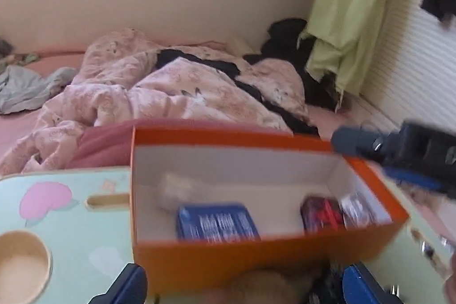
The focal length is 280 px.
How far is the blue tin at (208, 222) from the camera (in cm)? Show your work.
Real size: about 6.2 cm
Opposite edges: (175, 223), (252, 221)
Size in pixels = sqrt((252 - 175)^2 + (223 - 221)^2) = 77 px
Distance from the camera = focal length * real size / size in pixels = 280 * 6.2 / 77 = 22.5 cm
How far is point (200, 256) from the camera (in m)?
0.150
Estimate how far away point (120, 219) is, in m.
0.213
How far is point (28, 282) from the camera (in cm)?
14.7
